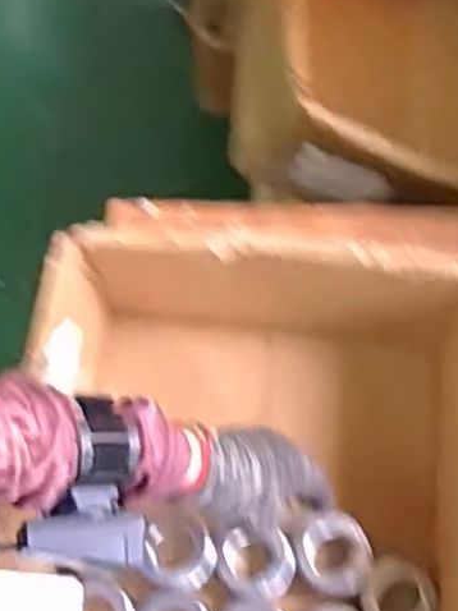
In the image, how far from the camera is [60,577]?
52.6cm

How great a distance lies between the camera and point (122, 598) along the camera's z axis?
0.642 metres

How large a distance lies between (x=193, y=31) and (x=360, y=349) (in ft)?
2.374

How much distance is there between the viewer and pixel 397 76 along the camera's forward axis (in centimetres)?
108.2

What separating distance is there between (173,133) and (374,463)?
122.8 centimetres

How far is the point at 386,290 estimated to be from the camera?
2.077 ft

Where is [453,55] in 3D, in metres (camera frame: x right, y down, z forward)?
(0.270, -0.296, 1.077)

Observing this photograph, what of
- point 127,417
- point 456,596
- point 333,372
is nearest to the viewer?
point 127,417

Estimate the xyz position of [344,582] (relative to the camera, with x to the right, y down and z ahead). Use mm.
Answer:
(92, 219, 653)

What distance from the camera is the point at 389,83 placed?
108.4cm

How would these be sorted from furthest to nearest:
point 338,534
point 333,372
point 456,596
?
point 333,372, point 338,534, point 456,596

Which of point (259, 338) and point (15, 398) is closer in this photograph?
point (15, 398)

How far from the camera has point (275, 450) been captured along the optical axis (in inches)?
21.44

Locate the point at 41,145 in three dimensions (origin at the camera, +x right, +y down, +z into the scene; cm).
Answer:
(-39.1, -32.9, 182.8)

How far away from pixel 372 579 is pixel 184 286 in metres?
0.275

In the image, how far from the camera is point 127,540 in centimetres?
46.8

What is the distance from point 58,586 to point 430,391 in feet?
1.158

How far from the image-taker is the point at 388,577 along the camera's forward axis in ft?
2.144

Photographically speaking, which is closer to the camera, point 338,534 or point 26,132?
point 338,534

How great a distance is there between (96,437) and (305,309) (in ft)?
0.939

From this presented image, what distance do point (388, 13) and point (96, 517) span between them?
31.00 inches

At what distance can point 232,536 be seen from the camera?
65.7cm
